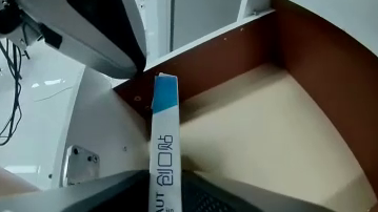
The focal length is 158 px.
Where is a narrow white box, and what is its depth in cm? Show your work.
Location: (165, 173)
Endpoints: (149, 164), (180, 164)
Apparent span = 180 − 149 = 31 px
Physical span ≈ 2.1 cm
Distance = focal length × physical span ÷ apparent span = 158 × 2.1 ÷ 31 = 10.7 cm
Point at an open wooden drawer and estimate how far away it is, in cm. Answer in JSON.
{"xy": [284, 116], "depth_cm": 20.1}
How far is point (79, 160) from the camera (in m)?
0.121
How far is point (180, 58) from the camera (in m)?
0.231
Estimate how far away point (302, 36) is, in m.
0.164
